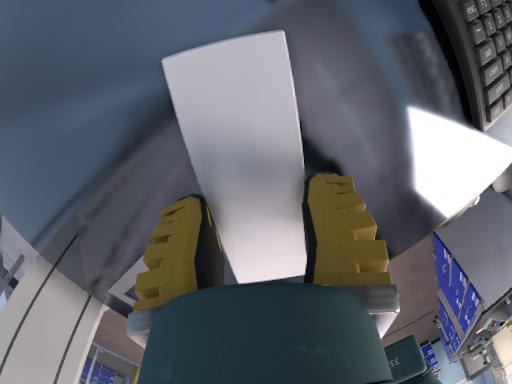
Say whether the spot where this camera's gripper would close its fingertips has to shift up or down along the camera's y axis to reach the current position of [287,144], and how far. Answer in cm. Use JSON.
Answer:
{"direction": "up", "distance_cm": 3.6}

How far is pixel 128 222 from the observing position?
7.72 inches

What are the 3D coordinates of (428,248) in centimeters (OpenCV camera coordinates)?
(144.7, 47.4, 148.7)

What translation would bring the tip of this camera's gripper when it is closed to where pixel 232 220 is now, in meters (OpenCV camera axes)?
(-0.015, 0.002, 0.009)

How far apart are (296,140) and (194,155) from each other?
49 millimetres

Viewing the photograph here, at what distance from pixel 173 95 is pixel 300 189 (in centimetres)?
7.7

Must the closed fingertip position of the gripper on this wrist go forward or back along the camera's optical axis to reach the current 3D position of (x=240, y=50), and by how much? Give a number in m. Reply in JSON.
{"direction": "back", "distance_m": 0.036}

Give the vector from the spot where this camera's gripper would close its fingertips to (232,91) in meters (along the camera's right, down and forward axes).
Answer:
(-0.012, -0.057, -0.027)

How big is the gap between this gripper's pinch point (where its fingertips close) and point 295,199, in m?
0.022

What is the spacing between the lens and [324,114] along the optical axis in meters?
0.147

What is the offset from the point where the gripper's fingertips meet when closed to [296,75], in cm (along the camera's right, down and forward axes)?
(2.5, -9.0, 1.6)

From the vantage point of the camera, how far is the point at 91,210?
18.9cm

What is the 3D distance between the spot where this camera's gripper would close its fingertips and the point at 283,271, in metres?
0.055

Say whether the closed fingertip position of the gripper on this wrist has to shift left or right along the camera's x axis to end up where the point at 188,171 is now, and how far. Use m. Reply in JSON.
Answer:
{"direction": "left", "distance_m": 0.053}

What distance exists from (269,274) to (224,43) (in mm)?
141

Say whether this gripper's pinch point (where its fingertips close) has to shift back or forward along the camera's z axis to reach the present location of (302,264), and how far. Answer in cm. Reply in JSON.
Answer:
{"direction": "forward", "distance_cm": 3.0}

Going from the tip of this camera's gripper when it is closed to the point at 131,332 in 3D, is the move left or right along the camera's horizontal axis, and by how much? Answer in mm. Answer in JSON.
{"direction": "left", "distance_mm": 38}

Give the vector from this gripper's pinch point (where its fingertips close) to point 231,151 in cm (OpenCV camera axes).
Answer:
(-1.3, -3.3, -1.3)

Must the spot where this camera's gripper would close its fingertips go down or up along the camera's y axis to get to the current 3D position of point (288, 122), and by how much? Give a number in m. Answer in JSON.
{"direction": "up", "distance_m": 0.045}

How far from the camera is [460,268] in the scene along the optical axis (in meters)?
0.920
